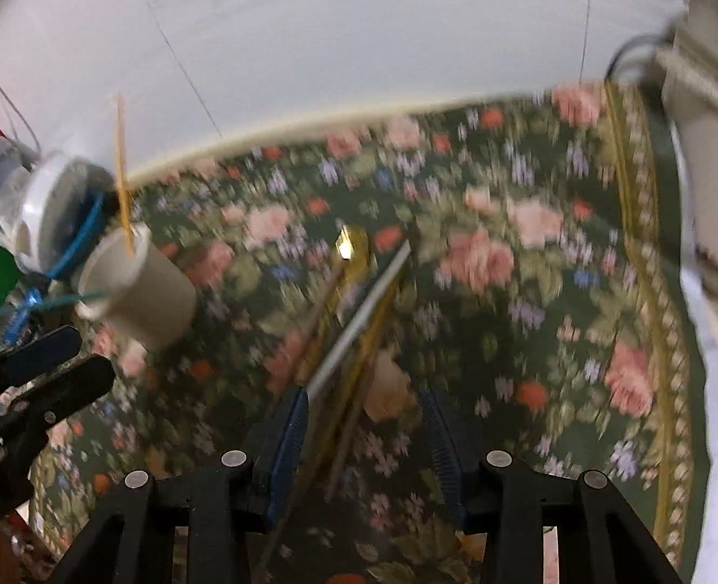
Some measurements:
is the spot at (311, 534) further away than 7.9 centimeters from cam
Yes or no? Yes
ok so the spot at (230, 174) and the spot at (375, 322), which one is further away from the camera in this shot Between the spot at (375, 322) and the spot at (230, 174), the one that lies farther from the camera is the spot at (230, 174).
Does the spot at (310, 358) lie beyond 40 centimeters of the camera? Yes or no? No
Is the spot at (377, 313) farther from the camera than the spot at (354, 443), or is it the other way around? Checking the spot at (377, 313) against the spot at (354, 443), the farther from the camera turns out to be the spot at (377, 313).
What's the camera depth reading for the spot at (612, 168)? Along the camera's viewing axis, the spot at (612, 168) is 21.5 centimeters out.
Taking depth into account, what's the distance between the spot at (311, 534) and the spot at (230, 174)? Between the spot at (311, 534) and the spot at (230, 174), the distance is 41.4 centimeters.
Distance from the spot at (310, 358) to the spot at (377, 313)? The distance separating the spot at (377, 313) and the spot at (310, 358) is roughly 6.2 centimeters.
The spot at (375, 322) to the spot at (354, 443), how far? Straight-line distance, the spot at (375, 322) to the spot at (354, 443): 8.9 centimeters.
